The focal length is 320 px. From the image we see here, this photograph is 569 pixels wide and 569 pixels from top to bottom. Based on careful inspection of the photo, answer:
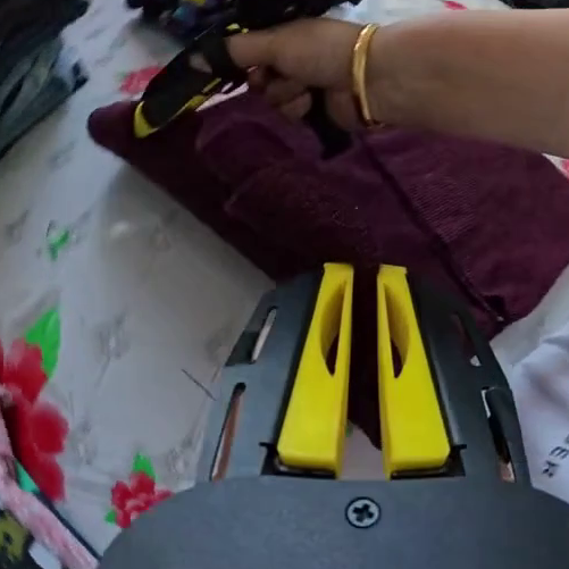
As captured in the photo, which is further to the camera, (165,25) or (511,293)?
(165,25)

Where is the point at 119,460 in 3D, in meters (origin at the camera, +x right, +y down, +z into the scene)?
(-0.169, 0.168, 0.275)

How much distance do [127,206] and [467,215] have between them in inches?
15.57

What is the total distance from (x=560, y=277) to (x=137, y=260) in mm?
503

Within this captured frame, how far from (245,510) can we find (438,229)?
333 mm

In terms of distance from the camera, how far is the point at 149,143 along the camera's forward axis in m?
0.33

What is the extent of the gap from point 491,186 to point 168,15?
580mm

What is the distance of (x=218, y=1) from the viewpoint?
36.2 centimetres

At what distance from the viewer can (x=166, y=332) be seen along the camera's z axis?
0.31m

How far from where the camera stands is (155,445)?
279mm

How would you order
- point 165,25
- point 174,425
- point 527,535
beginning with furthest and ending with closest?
point 165,25
point 174,425
point 527,535

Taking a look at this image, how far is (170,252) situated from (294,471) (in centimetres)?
30.5

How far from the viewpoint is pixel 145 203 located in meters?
0.35

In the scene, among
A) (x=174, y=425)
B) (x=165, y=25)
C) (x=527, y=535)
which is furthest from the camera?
(x=165, y=25)

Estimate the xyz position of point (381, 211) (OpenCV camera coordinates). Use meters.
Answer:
(0.103, -0.079, 0.331)

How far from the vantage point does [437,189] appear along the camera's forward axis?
33.1 centimetres

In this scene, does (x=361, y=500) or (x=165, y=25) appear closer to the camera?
(x=361, y=500)

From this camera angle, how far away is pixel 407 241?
318mm

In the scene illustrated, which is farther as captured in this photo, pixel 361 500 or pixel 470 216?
pixel 470 216

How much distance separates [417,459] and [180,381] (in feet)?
0.90

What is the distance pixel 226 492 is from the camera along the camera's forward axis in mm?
54

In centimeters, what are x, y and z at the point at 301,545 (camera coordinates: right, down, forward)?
(0.0, 4.4, 4.5)

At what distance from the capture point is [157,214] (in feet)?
1.15
